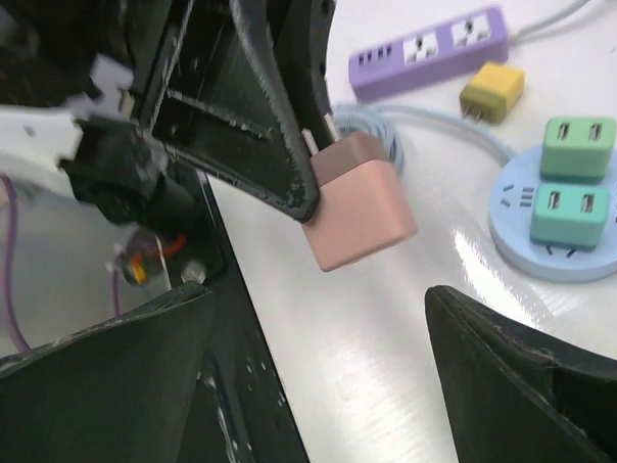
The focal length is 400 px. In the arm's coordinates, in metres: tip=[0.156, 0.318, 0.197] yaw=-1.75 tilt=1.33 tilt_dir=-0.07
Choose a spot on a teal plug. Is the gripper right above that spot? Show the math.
Teal plug: at (570, 214)
Spot straight below the gripper: (417, 363)
Offset right in the image: about 0.112 m
Offset up in the image: about 0.071 m
Image right, in the arm's axes = (cos(yaw), sin(yaw)) = (cos(-1.75), sin(-1.75)) = (-0.178, -0.984)
Image up, in the arm's axes = (-sin(yaw), cos(yaw)) = (0.984, -0.178)
Move = offset right * image right + offset up * image up = 0.112 * (-0.178, -0.984) + 0.071 * (0.984, -0.178) = (0.050, -0.123) m
New position = tip + move = (0.156, 0.318) + (0.050, -0.123) = (0.206, 0.195) m
Length of the move = sqrt(0.050^2 + (-0.123)^2) = 0.133 m
Lined up (within 0.02 m)? 0.133 >= 0.02, so no
